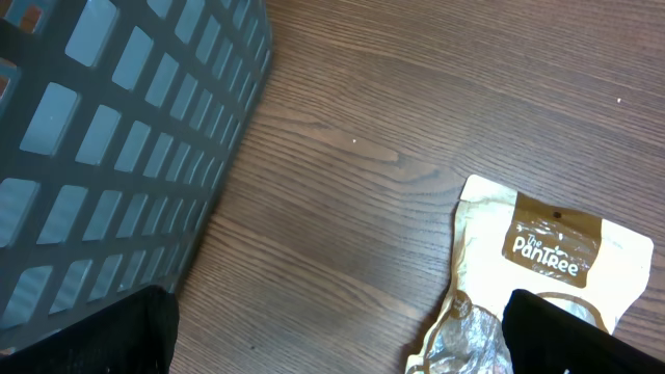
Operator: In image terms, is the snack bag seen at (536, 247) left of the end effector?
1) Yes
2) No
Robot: 2)
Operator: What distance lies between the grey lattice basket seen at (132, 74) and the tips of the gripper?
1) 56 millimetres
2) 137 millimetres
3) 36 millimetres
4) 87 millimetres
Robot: 2)
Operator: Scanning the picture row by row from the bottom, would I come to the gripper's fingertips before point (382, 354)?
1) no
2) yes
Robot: 1)
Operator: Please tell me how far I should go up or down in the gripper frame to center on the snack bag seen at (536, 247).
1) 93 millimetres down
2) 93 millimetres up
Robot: 1)
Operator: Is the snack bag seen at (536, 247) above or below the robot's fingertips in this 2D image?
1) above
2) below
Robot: 1)
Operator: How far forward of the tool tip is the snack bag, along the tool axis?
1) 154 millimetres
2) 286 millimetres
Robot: 1)
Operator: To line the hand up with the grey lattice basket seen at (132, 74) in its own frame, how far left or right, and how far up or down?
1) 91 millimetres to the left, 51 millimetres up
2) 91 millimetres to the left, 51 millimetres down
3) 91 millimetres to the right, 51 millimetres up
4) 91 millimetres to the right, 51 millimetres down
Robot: 1)
